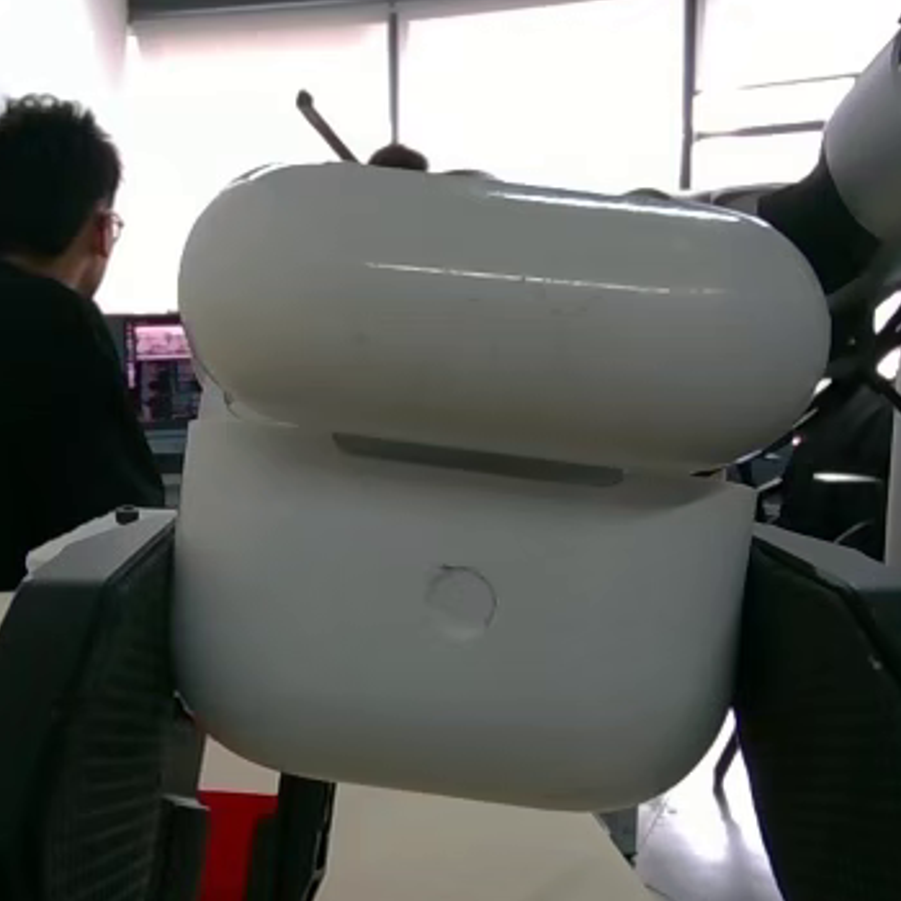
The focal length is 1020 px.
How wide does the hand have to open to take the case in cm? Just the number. 4.9
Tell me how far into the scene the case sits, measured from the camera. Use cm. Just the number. 8.4
